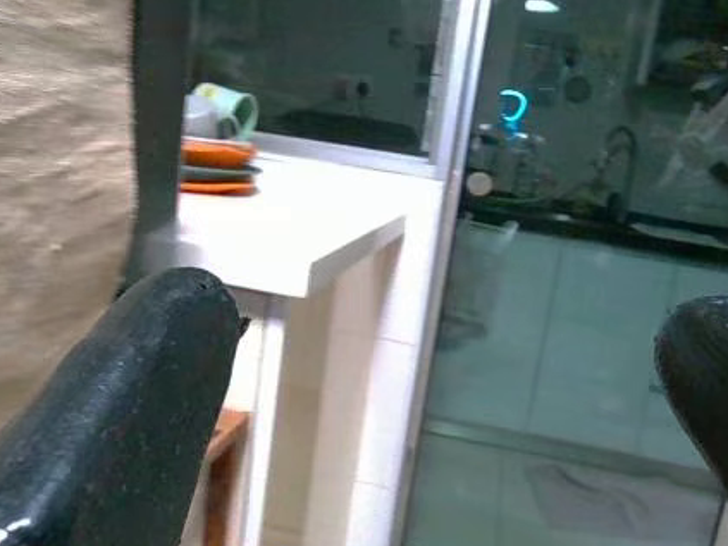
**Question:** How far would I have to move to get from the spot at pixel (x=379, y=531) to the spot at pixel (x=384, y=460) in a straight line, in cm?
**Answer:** 12 cm

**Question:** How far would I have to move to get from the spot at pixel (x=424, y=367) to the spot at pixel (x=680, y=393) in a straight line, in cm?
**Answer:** 107 cm

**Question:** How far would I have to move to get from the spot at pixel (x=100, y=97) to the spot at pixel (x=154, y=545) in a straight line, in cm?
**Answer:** 36 cm

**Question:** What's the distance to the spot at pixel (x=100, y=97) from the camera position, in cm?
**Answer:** I'd say 39 cm.

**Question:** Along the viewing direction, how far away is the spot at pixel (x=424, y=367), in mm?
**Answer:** Somewhere near 1152 mm.

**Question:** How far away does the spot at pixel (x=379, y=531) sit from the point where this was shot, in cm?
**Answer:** Around 114 cm.

